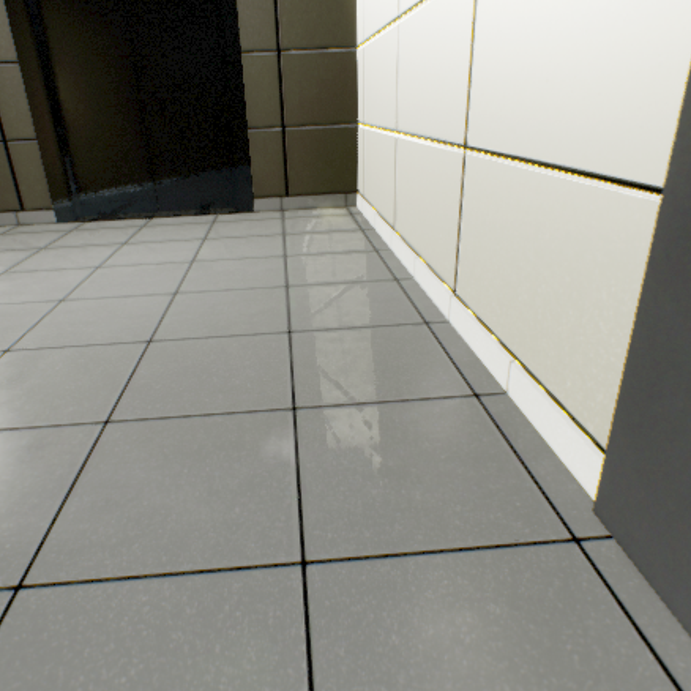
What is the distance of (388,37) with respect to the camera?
2.50 metres

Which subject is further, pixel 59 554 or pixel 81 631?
pixel 59 554

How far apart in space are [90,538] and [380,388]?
2.66 feet

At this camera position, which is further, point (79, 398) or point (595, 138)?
point (79, 398)

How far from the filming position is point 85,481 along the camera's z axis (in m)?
1.12

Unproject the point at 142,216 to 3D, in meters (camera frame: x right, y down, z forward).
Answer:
(-1.56, -0.99, 3.72)

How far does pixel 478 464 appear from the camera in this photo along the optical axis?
117 centimetres

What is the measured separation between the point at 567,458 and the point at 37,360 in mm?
1611

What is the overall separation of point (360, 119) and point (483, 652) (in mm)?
3431

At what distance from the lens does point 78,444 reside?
1236 mm

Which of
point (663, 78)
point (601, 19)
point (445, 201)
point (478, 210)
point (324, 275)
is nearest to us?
point (663, 78)

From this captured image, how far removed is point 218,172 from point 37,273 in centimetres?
171

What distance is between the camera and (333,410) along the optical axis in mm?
1365

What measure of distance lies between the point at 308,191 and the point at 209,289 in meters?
1.87

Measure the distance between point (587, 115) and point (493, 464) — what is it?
744 mm

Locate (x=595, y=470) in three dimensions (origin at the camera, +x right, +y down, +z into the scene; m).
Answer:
(0.49, 0.24, 1.05)

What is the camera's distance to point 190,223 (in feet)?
11.6

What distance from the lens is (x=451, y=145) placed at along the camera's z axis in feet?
5.67

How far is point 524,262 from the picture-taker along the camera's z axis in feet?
4.23

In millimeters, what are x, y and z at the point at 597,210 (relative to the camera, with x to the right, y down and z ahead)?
(475, -260, 981)

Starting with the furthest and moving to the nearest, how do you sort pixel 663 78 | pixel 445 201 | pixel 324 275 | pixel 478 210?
pixel 324 275
pixel 445 201
pixel 478 210
pixel 663 78

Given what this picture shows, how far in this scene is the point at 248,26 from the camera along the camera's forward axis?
3282 millimetres

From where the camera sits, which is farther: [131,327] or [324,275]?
[324,275]
